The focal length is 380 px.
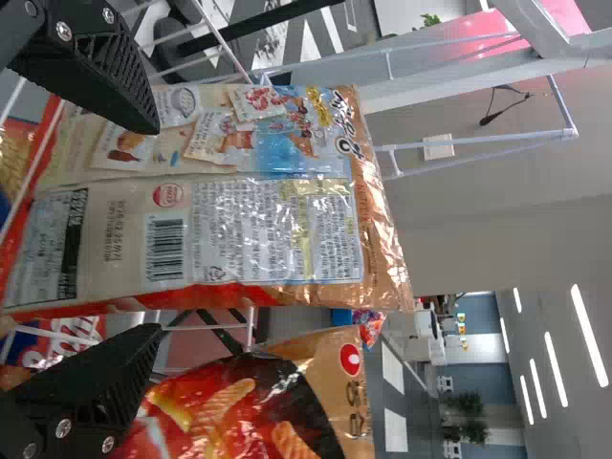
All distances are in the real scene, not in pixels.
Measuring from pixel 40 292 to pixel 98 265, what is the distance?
0.028 meters

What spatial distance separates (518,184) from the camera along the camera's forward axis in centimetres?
135.1

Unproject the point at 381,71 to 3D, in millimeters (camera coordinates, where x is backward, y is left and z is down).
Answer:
(-1807, -340, -753)

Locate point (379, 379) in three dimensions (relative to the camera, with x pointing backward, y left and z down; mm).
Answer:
(-5047, -925, 2047)

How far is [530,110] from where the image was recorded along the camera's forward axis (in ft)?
4.597

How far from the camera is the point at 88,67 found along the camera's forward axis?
110 mm

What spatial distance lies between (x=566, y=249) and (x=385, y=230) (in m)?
1.617

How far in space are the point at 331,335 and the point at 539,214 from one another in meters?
1.424

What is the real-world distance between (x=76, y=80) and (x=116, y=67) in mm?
13

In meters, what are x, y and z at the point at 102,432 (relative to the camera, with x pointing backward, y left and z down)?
(-0.093, 0.052, 0.052)

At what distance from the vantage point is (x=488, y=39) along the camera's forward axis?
67.15 inches

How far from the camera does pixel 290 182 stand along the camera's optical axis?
0.206 m

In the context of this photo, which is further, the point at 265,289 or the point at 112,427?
the point at 265,289

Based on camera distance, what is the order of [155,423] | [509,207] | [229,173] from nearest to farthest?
[155,423]
[229,173]
[509,207]

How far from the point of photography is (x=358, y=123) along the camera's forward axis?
0.241 m

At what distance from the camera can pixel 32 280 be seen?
0.175m

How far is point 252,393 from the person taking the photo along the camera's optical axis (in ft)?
0.534

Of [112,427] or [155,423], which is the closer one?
[112,427]

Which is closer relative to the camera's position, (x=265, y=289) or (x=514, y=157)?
(x=265, y=289)

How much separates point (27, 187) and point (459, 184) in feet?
4.638

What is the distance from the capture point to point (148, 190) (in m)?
0.195

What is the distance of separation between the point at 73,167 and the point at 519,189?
144.9 cm

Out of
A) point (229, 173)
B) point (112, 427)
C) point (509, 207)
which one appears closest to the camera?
point (112, 427)
